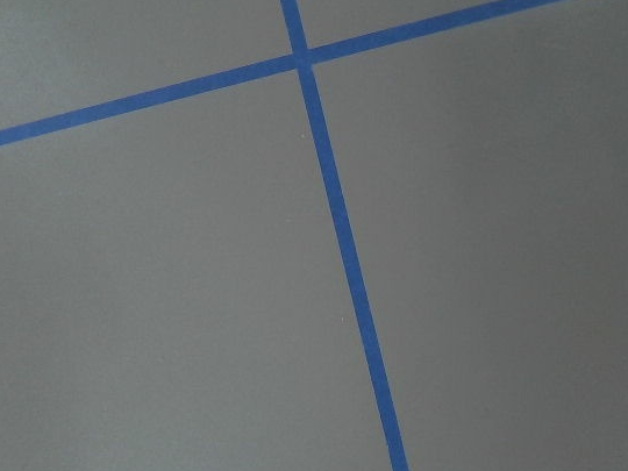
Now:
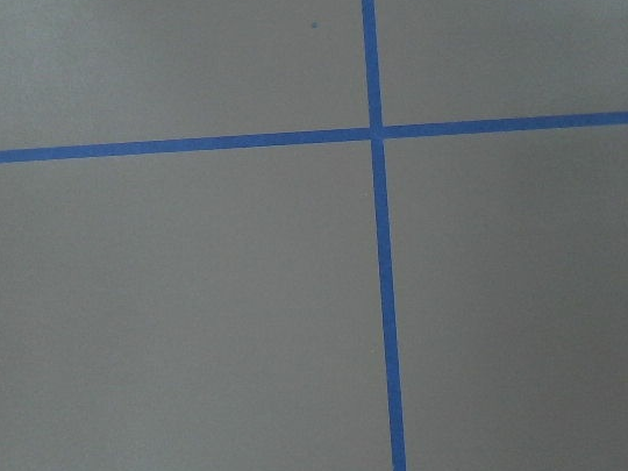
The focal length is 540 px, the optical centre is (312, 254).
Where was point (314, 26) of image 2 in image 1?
out of view
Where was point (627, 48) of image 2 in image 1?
out of view
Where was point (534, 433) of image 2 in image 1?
[544, 401]
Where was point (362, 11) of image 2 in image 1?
out of view
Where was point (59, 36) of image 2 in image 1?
out of view
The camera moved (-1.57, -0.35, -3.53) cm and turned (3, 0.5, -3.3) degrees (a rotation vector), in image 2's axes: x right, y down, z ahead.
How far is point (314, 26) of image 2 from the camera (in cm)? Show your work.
In image 1: out of view, so can't triangulate
Depth by eye ≈ 41.8 cm
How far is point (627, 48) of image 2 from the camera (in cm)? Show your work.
In image 1: out of view, so can't triangulate
Depth by eye ≈ 41.2 cm
